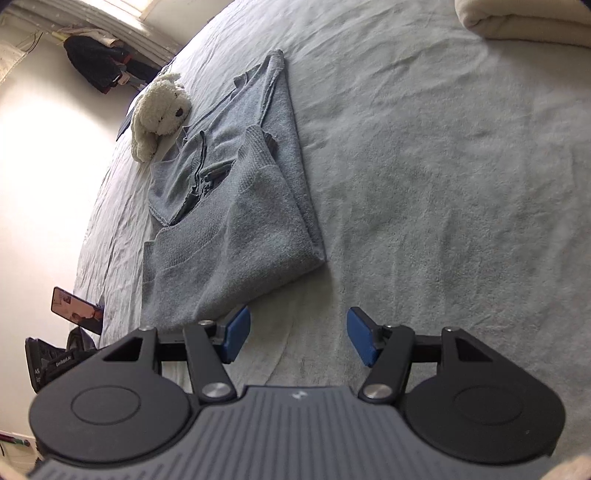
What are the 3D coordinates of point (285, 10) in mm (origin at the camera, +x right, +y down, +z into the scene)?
(-27, -508, 435)

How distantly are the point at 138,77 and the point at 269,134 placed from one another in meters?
2.608

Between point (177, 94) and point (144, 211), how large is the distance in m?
0.278

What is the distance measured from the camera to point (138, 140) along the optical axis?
1.772ft

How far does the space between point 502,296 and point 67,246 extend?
6.810 feet

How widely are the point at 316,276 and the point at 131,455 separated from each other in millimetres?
173

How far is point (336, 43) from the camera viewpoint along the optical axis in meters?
0.278

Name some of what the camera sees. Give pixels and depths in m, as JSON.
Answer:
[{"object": "sweater", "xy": [229, 229], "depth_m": 0.244}, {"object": "phone", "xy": [78, 310], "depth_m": 0.508}, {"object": "white plush dog", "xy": [159, 115], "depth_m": 0.505}]

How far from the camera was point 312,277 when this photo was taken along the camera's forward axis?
20.2 cm

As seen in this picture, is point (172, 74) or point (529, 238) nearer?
point (529, 238)

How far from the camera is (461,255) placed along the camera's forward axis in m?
0.140

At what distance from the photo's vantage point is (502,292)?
4.65 inches

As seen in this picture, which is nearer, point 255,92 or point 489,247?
point 489,247

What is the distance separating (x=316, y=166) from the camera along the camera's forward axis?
234mm

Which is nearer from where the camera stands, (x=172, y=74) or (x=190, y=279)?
(x=190, y=279)

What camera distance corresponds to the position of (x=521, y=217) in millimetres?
120

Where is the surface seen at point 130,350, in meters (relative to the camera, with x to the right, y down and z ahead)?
(-0.056, 0.035, 0.075)

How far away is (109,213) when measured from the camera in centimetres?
77.7
